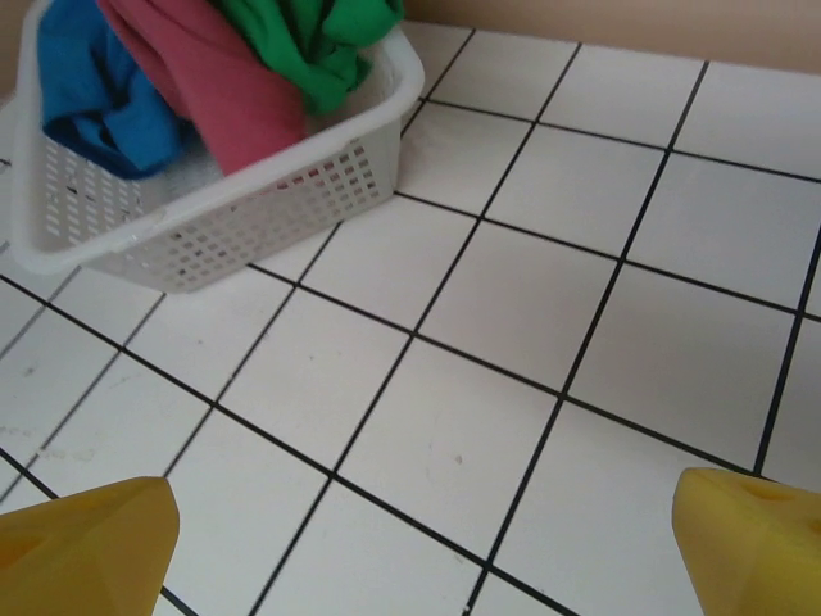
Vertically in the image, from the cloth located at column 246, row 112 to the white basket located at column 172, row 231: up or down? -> down
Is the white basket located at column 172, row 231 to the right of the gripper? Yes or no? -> no
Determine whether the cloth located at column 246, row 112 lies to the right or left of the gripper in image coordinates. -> left
